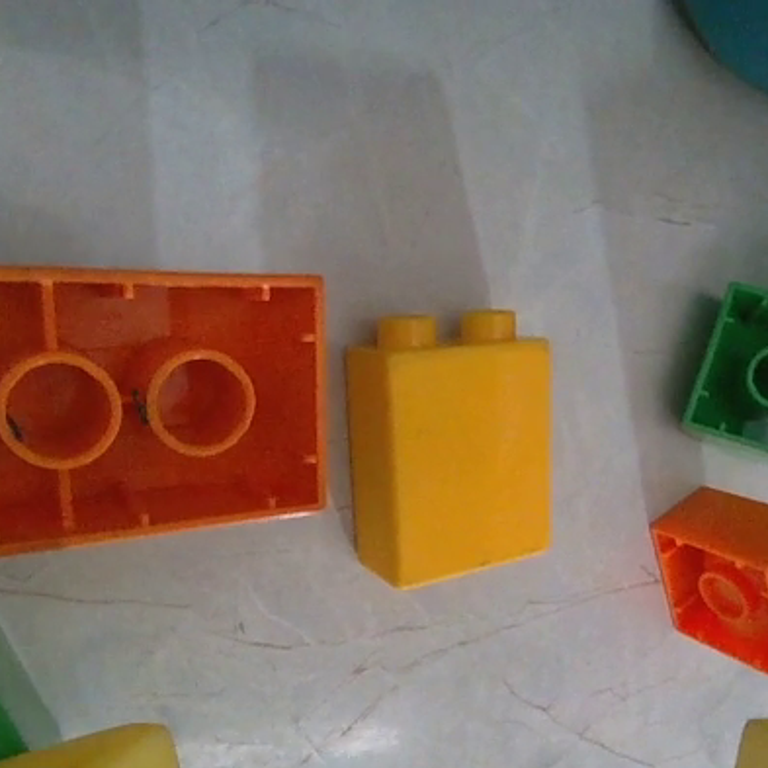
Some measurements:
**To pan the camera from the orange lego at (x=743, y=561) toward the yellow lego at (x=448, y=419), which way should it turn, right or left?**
Left.

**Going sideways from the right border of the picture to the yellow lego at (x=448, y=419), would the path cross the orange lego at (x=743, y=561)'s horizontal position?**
Yes.

